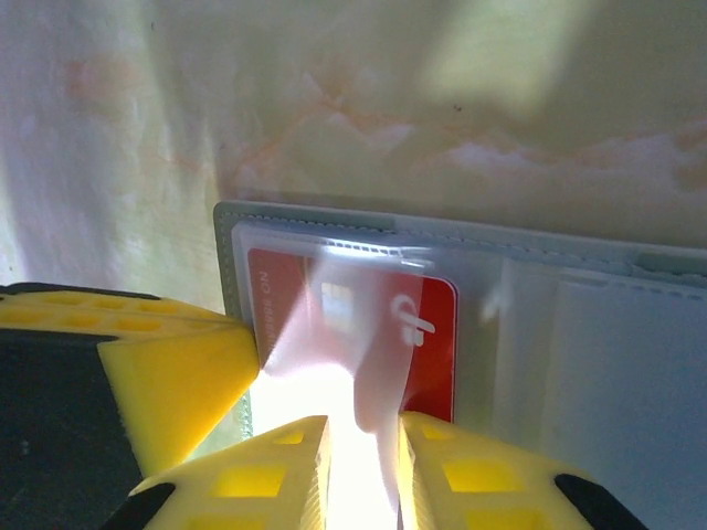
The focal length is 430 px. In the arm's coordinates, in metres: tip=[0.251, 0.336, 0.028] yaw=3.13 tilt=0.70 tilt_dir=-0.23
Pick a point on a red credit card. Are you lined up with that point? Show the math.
Red credit card: pixel (433, 346)
Where the gripper would land, going straight down: (383, 418)
Offset right in the picture ≈ 0.012 m
Offset up in the picture ≈ 0.021 m
Picture right, in the arm's axes = (cos(yaw), sin(yaw)) = (cos(3.13), sin(3.13)) = (-1.000, 0.012)
Picture up, in the arm's axes = (-sin(yaw), cos(yaw)) = (-0.012, -1.000)
Move = offset right × picture right + offset up × picture up = 0.012 × (-1.000, 0.012) + 0.021 × (-0.012, -1.000) = (-0.012, -0.021) m
New position = tip + move = (0.251, 0.336) + (-0.012, -0.021) = (0.239, 0.315) m
Length of the move = √((-0.012)² + (-0.021)²) = 0.024 m
Lined up (within 0.02 m)? 0.024 ≥ 0.02, so no
